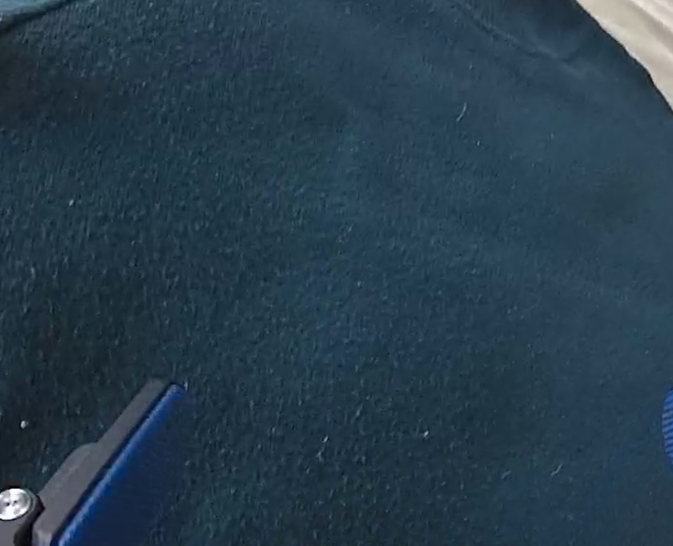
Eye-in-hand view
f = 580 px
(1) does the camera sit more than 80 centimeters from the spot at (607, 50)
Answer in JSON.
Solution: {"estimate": false}
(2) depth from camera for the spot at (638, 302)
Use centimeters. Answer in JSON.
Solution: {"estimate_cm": 27}
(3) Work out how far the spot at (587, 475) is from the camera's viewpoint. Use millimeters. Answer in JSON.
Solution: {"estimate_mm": 222}
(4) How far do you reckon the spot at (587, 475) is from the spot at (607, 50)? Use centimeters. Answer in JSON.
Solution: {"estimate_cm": 29}
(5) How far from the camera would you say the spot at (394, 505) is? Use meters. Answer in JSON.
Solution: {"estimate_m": 0.18}
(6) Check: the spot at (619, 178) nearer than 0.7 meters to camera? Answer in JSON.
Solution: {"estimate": true}
